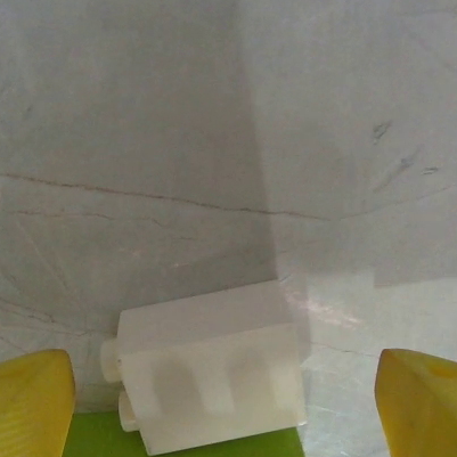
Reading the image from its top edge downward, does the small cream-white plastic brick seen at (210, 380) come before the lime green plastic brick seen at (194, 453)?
Yes

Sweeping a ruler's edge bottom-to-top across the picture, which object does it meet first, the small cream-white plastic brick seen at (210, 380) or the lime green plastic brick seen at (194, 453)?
The lime green plastic brick

